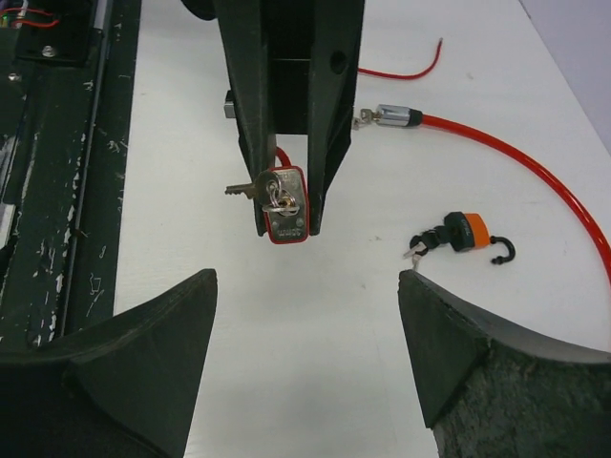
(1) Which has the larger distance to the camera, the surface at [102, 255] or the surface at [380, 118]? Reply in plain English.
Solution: The more distant is the surface at [380, 118].
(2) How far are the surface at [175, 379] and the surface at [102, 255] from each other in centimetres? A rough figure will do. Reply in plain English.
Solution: Approximately 30cm.
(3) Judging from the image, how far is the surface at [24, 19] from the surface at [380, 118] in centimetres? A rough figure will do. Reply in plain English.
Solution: Close to 44cm.
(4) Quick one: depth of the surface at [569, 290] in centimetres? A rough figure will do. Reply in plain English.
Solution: 45cm, roughly.
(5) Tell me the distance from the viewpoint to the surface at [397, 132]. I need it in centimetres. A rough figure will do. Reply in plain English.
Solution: Somewhere near 50cm.
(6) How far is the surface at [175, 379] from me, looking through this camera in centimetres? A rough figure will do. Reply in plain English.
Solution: The camera is 10cm from the surface at [175, 379].
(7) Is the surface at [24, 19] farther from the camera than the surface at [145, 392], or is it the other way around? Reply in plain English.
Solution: Farther: the surface at [24, 19]
